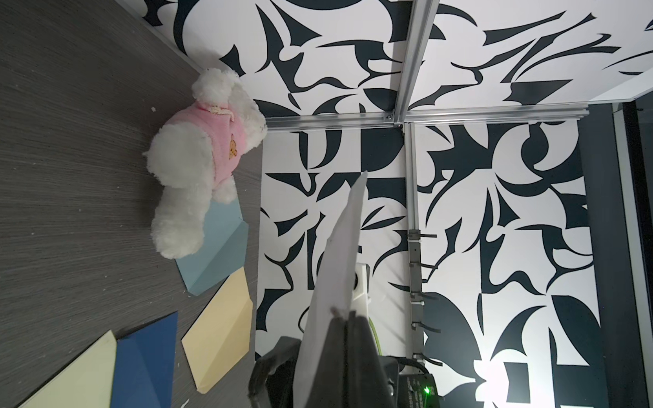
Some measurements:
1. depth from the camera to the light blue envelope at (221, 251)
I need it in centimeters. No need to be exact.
58 centimeters
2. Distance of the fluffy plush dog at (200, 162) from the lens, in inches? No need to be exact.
12 inches
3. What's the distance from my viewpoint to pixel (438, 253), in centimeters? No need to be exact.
75 centimeters
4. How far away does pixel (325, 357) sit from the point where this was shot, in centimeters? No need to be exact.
8 centimeters
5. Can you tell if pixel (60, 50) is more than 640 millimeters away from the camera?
No
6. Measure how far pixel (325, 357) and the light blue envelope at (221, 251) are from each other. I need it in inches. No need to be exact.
22 inches
